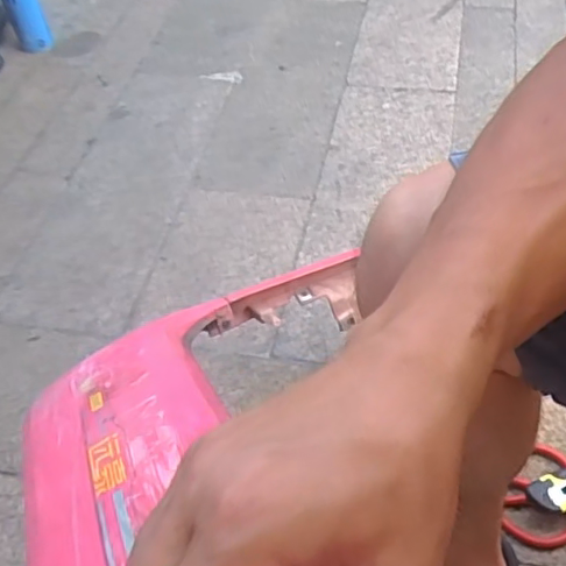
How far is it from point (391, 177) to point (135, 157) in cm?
40.3

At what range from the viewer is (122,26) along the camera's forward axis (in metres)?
1.289

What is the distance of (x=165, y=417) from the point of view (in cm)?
36.3

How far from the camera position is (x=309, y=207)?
38.99 inches

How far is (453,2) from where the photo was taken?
128.7 cm

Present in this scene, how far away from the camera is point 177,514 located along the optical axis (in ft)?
0.633

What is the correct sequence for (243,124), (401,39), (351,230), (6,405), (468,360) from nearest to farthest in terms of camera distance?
(468,360)
(6,405)
(351,230)
(243,124)
(401,39)

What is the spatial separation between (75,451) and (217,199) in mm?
677

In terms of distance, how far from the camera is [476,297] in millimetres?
224

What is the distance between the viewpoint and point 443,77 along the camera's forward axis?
1.152m

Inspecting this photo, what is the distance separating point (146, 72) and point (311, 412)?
1.128 meters

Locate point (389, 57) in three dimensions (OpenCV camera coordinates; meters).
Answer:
(0.189, -0.399, 1.198)

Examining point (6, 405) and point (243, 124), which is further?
point (243, 124)

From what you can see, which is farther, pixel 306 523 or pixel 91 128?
pixel 91 128

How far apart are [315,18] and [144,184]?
50.1 centimetres

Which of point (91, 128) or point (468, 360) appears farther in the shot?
point (91, 128)

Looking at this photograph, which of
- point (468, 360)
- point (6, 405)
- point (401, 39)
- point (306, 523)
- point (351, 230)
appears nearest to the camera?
point (306, 523)

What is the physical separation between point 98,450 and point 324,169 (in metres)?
0.742

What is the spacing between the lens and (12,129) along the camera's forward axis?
3.713ft

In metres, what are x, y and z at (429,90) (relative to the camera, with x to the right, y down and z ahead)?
(0.246, -0.325, 1.135)

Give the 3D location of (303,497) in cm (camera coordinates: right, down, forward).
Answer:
(0.5, 5.7, 17.8)

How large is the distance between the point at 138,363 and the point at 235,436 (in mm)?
245

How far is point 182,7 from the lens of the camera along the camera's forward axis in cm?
130.3
